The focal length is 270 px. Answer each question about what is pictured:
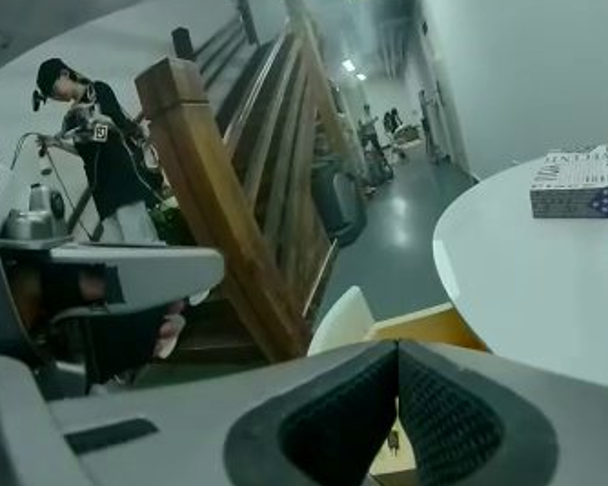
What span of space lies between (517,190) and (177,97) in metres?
0.89

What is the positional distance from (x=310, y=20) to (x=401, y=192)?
202.0cm

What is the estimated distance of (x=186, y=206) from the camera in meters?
0.90

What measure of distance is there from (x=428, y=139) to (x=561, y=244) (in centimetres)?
367.8

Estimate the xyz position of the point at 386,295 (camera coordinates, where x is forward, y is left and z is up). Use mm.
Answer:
(1427, -427, -291)

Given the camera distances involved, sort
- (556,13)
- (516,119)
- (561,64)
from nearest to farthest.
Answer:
(556,13) < (561,64) < (516,119)

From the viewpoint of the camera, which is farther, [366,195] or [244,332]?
[366,195]

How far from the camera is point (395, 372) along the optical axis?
0.327ft

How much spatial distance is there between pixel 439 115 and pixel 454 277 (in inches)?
139.17

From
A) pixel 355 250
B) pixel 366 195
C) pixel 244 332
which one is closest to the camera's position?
pixel 244 332

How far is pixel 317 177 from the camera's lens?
6.634ft

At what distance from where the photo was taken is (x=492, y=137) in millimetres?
1386

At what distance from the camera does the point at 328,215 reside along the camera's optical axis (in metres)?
2.10

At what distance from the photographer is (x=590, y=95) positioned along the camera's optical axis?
1.386 feet

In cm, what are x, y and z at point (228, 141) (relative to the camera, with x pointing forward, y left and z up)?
(104.4, 30.0, 37.4)

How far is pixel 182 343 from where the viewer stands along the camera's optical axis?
1.60m

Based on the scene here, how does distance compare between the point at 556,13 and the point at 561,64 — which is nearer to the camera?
the point at 556,13

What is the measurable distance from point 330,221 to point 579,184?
193.9 cm

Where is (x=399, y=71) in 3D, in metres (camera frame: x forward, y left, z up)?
(3.319, -1.223, 2.457)

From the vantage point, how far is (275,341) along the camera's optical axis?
3.504 feet

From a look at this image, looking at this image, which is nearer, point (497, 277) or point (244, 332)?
point (497, 277)

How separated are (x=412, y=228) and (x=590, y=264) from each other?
6.375ft

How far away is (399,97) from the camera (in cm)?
348.7
